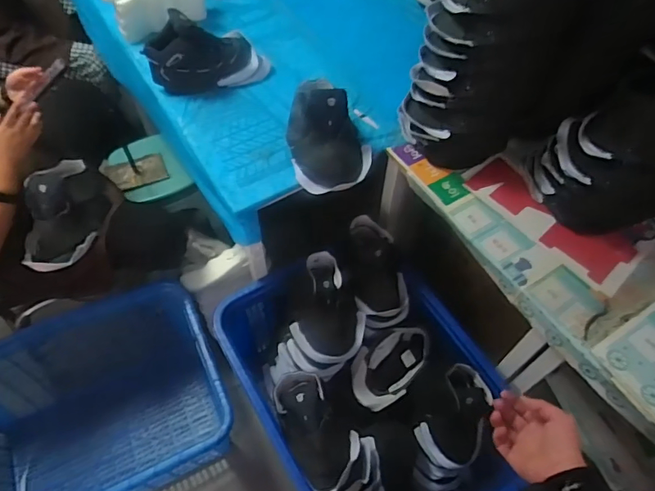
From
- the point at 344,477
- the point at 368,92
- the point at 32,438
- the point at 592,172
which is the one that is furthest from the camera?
the point at 32,438

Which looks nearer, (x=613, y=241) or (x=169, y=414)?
(x=613, y=241)

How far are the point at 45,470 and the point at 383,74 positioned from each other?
1.577 metres

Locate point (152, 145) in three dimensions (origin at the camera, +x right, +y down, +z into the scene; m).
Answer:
(-0.573, -0.329, 1.587)

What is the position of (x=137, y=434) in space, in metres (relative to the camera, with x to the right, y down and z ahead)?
(-0.620, 0.617, 1.584)

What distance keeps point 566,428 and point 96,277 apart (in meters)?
1.171

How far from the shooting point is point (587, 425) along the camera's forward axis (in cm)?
172.3

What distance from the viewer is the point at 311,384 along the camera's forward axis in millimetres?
1181

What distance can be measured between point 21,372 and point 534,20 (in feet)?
5.354

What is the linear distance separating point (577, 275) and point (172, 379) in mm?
1269

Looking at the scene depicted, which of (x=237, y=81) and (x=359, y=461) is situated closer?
(x=359, y=461)

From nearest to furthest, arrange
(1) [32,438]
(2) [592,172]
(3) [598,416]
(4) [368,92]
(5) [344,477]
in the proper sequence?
(2) [592,172], (5) [344,477], (4) [368,92], (1) [32,438], (3) [598,416]

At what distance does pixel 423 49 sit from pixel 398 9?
54.4 cm

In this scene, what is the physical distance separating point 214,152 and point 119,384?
88.3 cm

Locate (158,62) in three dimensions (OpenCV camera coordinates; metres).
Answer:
(-0.430, -0.465, 1.231)

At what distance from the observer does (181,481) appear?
1.479 metres

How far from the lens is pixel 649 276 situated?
103.1cm

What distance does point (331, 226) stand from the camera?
1340mm

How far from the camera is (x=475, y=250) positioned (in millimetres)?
1106

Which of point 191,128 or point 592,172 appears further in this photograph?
point 191,128

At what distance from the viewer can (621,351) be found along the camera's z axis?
0.982 m

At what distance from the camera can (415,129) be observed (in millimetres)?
1175

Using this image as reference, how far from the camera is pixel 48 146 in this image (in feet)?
5.120
